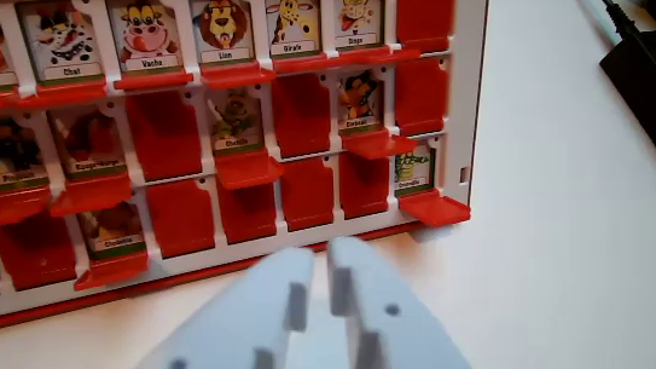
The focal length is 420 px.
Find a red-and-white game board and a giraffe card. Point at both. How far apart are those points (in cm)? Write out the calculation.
Red-and-white game board: at (180, 122), depth ≈ 18.1 cm
Giraffe card: at (294, 21), depth ≈ 18.6 cm
Difference across the image ≈ 6.7 cm
Depth difference = 18.6 − 18.1 = 0.5 cm
Straight-line distance = √(difference across the image² + depth difference²) = √(6.7² + 0.5²) = 6.7 cm
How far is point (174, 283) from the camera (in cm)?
21.0
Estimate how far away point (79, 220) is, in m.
0.185
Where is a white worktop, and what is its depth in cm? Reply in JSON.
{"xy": [567, 328], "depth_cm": 22.5}
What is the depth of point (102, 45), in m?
0.164
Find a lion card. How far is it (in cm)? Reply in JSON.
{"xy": [225, 26], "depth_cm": 17.8}
